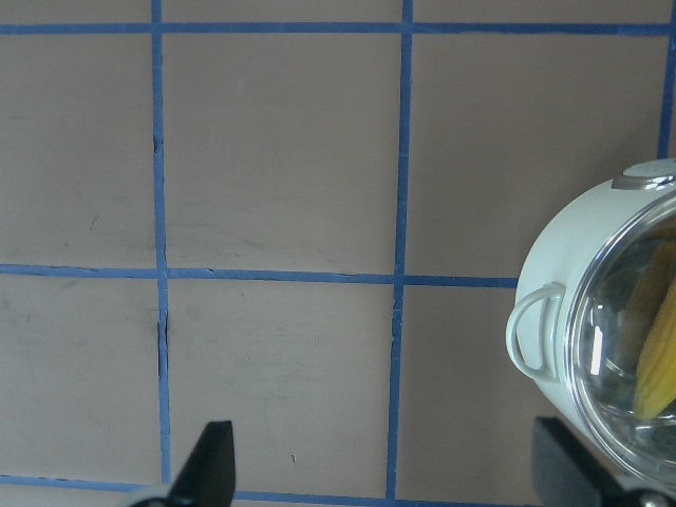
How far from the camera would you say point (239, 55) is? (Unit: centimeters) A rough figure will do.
47 centimeters
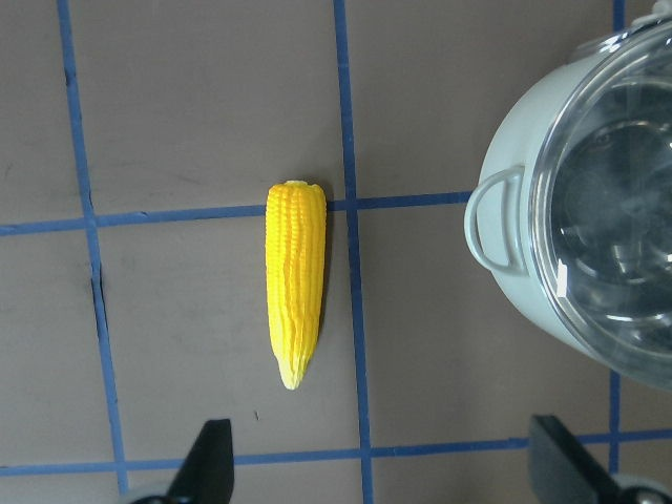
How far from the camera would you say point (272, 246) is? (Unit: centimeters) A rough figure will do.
40 centimeters
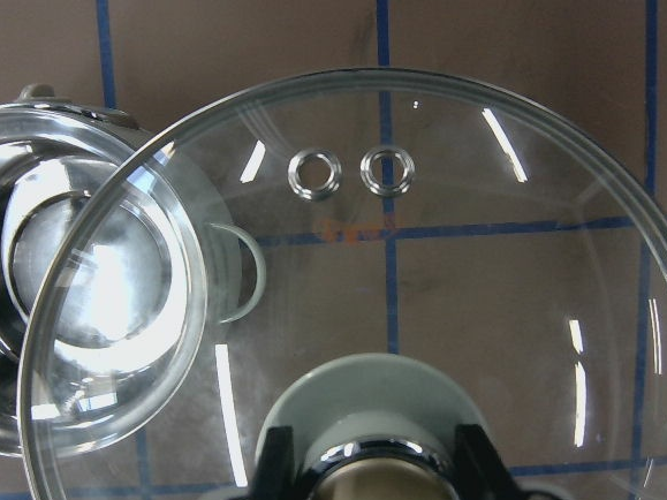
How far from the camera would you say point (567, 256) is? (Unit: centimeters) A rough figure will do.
45 centimeters
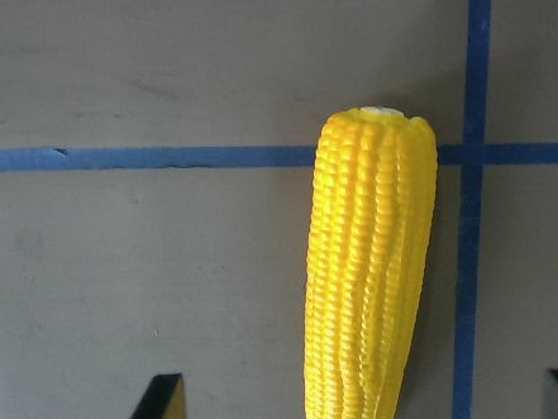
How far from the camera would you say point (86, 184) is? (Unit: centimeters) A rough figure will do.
28 centimeters
